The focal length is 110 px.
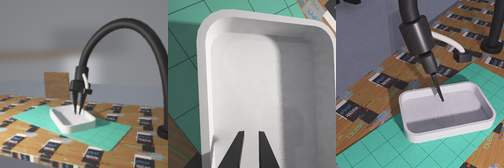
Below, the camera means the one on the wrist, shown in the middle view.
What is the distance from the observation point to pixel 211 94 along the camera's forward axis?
11.9 centimetres

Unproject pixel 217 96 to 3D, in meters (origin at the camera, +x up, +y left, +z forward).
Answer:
(-0.014, 0.040, 0.127)

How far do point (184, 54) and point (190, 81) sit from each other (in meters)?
0.03

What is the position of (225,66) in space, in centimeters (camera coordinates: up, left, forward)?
(2.0, 3.2, 12.9)

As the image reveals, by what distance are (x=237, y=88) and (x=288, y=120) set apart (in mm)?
84

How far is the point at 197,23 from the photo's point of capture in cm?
12.6

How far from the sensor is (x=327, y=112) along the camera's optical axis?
141 millimetres

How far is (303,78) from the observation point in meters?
0.15

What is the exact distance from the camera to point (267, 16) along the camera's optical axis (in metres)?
0.11

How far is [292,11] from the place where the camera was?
0.15 meters

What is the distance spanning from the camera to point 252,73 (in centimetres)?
13.7

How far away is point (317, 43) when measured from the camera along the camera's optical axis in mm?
148

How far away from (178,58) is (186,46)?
1.6 centimetres

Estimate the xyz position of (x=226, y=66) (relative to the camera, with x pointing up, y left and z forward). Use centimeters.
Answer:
(2.1, 3.0, 13.0)

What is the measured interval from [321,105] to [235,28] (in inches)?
5.96

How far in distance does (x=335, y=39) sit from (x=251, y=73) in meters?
0.11

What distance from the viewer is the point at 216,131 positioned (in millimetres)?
127
